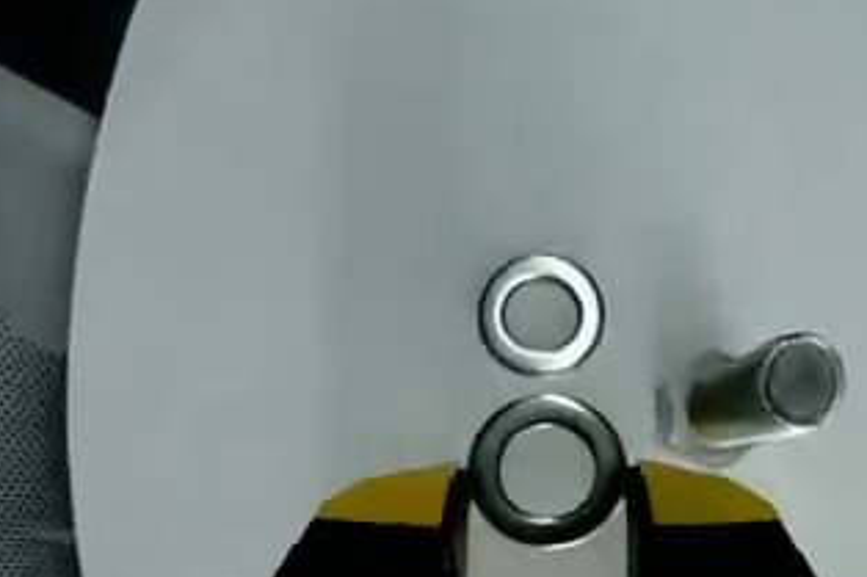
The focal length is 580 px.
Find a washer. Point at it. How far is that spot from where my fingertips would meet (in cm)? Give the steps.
Where the fingertips would meet: at (570, 447), depth ≈ 12.8 cm
Washer: at (525, 269), depth ≈ 17.4 cm
Ahead = object depth − fingertip depth = 17.4 − 12.8 = 4.6 cm
Right of the fingertips ≈ -1.0 cm
Down from the fingertips ≈ -3.7 cm
Total distance = √(ahead² + right² + down²) = √(4.6² + (-1.0)² + (-3.7)²) = 6.0 cm
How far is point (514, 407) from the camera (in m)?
0.130
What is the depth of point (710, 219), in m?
0.179
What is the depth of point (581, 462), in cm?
15.2
